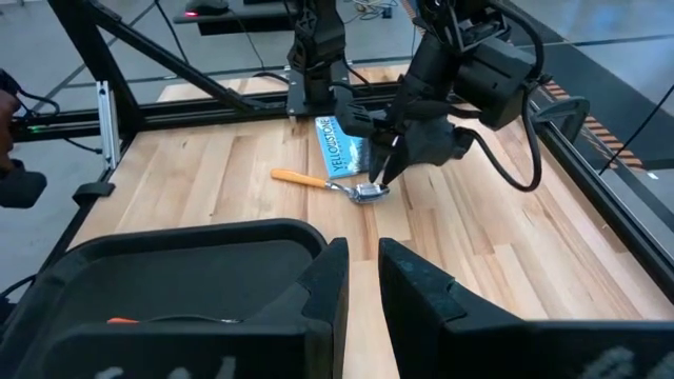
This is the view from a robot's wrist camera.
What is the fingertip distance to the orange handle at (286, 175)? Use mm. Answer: 437
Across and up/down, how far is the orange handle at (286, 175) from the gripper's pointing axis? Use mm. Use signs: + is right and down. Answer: (-84, 109)
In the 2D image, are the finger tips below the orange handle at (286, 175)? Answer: yes
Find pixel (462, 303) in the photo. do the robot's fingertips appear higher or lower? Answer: higher
